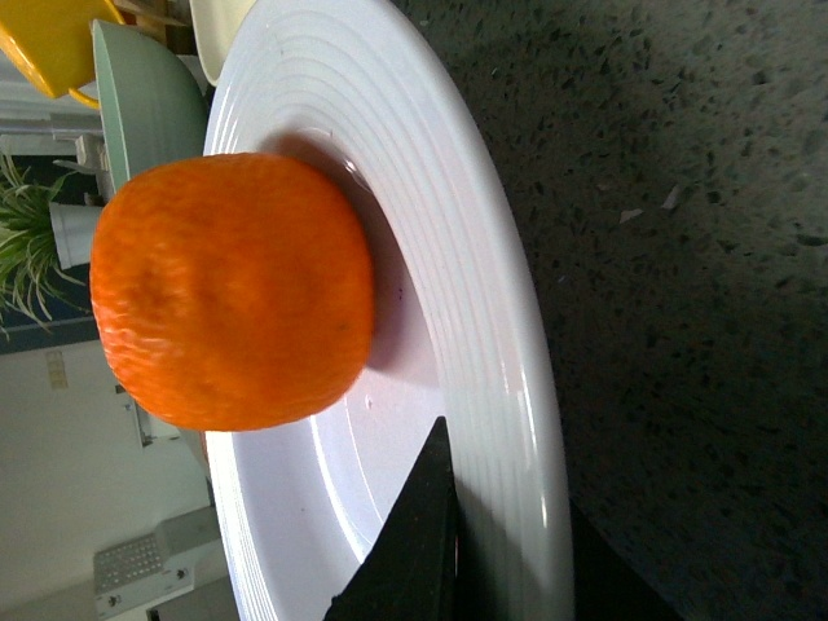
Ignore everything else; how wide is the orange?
2.5 in
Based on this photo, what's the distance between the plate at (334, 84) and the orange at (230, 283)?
1.9 in
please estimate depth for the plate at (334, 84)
4.0 in
